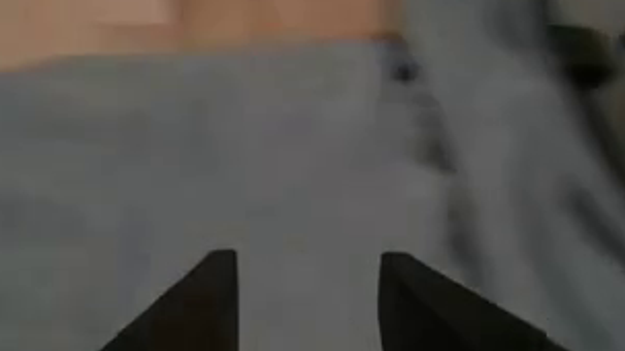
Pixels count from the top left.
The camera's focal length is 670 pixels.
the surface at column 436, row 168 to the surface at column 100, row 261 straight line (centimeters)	15
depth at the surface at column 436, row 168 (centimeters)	30
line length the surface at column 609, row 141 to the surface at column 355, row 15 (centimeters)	14
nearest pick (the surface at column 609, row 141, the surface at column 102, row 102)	surface at column 102, row 102
